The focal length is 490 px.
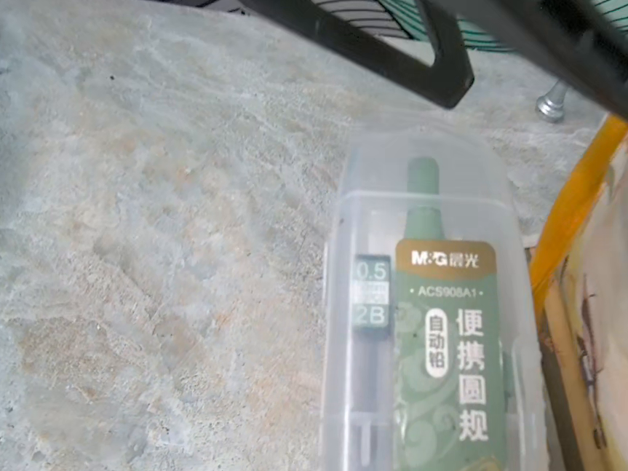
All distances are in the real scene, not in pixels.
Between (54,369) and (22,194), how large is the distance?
118mm

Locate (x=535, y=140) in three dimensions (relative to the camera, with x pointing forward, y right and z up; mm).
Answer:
(477, 226, 90)

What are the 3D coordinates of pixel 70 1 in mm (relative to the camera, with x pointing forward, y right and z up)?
(478, -186, 169)

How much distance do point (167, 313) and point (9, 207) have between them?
0.371 feet

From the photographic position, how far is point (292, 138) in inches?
16.80

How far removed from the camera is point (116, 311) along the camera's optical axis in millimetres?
311

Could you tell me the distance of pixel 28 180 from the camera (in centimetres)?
36.1

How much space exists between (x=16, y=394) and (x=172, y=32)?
1.019 feet

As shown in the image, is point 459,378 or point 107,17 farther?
point 107,17

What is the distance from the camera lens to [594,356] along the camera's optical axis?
18.7cm

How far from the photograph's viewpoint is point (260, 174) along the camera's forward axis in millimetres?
397

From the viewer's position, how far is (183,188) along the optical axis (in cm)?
37.7

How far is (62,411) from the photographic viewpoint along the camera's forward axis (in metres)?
0.272

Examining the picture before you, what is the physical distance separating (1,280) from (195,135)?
15.8 cm

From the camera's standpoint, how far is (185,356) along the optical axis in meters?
0.298

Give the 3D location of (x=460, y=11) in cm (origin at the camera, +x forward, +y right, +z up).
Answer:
(8.2, 2.5, 3.4)

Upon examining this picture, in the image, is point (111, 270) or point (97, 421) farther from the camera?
point (111, 270)

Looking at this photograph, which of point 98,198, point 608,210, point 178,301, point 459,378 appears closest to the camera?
point 459,378

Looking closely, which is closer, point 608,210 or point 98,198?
point 608,210

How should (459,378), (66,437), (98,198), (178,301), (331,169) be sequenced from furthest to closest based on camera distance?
1. (331,169)
2. (98,198)
3. (178,301)
4. (66,437)
5. (459,378)

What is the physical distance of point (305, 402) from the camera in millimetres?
288
